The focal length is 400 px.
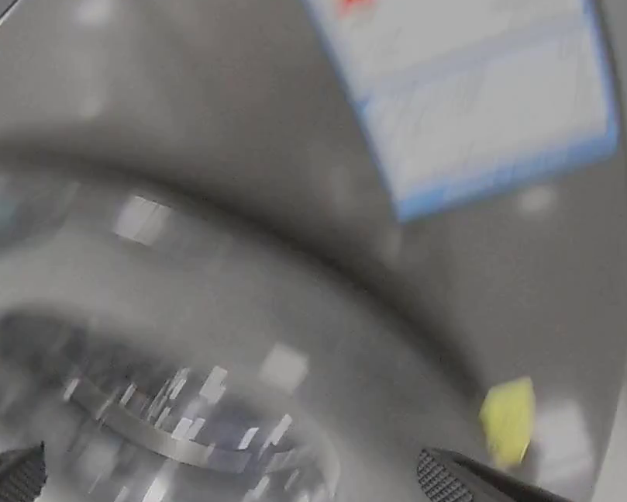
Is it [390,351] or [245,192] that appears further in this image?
[390,351]

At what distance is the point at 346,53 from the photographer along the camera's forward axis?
0.329 feet

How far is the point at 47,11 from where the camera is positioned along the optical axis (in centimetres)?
9.6

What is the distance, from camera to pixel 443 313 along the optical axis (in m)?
0.144

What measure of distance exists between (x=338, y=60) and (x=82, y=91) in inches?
3.24

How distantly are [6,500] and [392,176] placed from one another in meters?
0.134

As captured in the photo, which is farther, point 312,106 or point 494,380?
point 494,380

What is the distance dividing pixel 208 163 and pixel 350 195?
0.149 feet

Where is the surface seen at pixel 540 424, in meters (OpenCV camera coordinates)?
(0.105, 0.076, 0.168)

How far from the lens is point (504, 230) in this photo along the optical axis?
0.122 meters

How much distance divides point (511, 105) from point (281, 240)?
0.082m

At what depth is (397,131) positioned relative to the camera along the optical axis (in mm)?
110

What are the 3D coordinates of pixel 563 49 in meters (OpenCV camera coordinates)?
(0.066, -0.050, 0.092)

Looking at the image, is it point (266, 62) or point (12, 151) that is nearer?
point (266, 62)

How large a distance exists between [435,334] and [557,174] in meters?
0.070

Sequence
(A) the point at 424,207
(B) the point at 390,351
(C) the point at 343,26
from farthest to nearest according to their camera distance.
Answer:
(B) the point at 390,351, (A) the point at 424,207, (C) the point at 343,26

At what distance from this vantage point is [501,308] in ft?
0.454

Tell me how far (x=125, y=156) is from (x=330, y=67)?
2.92 inches

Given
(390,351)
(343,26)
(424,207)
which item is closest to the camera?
(343,26)

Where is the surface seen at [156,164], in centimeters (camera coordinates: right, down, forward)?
(-5.2, -3.0, 12.6)

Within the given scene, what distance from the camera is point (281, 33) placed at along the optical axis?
0.324 ft

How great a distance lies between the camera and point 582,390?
0.154m

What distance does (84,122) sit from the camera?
11.9 cm
